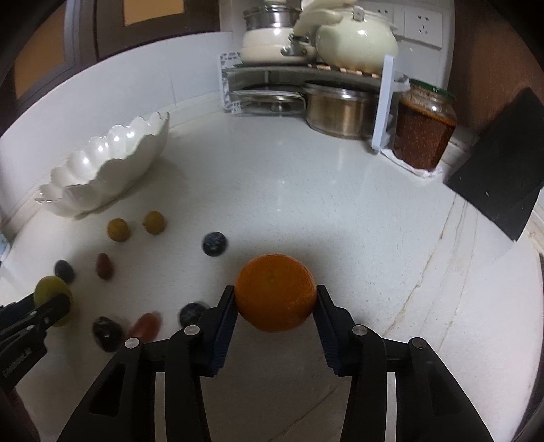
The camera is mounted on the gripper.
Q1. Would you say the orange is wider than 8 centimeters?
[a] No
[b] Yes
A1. a

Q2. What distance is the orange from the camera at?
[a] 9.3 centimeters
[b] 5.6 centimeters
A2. a

